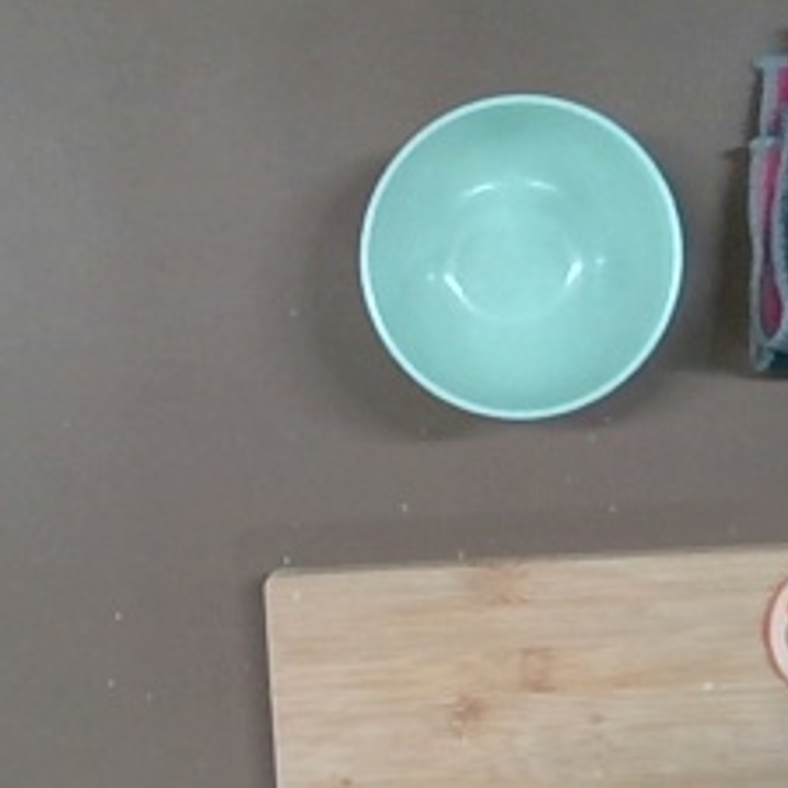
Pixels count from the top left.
Can I get the width of the green bowl? -> 4.7 inches.
What's the camera's distance to the cutting board seen at <544, 761>? -> 22.1 inches.
The cutting board seen at <544, 761> to the green bowl seen at <520, 236>, how far? -> 8.5 inches.
